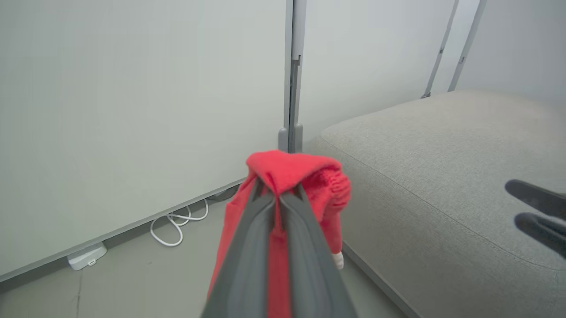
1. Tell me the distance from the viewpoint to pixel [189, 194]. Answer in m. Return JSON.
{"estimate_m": 0.728}
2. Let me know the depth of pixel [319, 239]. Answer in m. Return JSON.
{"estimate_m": 0.064}
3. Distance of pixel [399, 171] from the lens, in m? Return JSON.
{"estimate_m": 0.427}
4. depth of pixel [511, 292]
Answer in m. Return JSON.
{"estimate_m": 0.273}
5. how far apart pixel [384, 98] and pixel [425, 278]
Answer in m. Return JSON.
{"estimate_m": 0.999}
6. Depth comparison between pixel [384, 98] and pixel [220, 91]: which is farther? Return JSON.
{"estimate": "pixel [384, 98]"}
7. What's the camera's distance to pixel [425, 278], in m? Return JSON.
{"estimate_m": 0.368}
